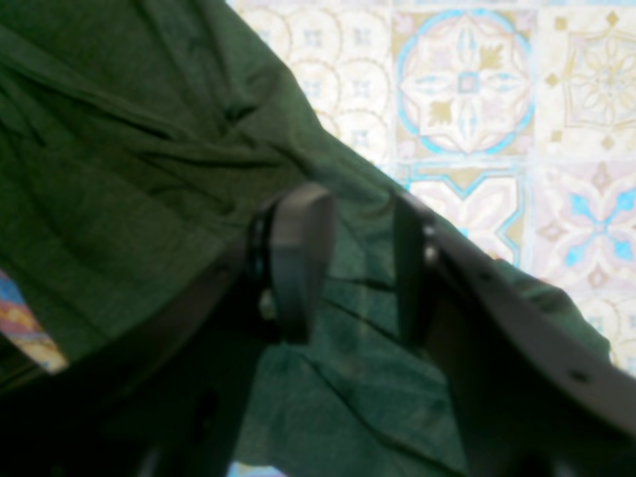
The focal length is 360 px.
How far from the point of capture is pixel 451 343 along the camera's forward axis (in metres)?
0.078

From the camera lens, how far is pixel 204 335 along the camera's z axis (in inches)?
2.70

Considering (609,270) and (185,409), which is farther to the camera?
(609,270)

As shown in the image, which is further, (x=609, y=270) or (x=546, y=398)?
(x=609, y=270)

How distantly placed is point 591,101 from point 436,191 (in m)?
0.111

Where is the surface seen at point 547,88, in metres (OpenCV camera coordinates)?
(0.137, -0.090, 0.205)

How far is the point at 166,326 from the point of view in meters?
0.068

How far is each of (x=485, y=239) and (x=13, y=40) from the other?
274mm

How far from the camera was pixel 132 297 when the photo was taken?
0.204 m

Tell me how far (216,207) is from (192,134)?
4.0cm

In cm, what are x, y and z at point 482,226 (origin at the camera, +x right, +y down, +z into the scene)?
(9.9, -0.7, 21.0)

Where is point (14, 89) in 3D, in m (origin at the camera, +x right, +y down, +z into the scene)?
(-0.154, -0.076, 0.197)

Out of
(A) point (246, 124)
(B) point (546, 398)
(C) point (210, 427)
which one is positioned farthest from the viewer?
(A) point (246, 124)

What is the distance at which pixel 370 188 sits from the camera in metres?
0.201

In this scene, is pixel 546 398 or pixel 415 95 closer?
pixel 546 398

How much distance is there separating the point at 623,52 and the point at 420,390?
0.785 feet

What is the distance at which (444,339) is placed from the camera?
8.1 centimetres

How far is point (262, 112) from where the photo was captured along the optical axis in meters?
0.199

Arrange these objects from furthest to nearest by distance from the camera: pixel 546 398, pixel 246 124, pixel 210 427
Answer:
pixel 246 124 → pixel 210 427 → pixel 546 398

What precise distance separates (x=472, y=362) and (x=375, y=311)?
0.137 m

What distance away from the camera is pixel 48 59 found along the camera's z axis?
19.8 centimetres

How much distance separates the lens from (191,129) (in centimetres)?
20.2

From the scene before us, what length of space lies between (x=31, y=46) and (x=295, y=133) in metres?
0.141
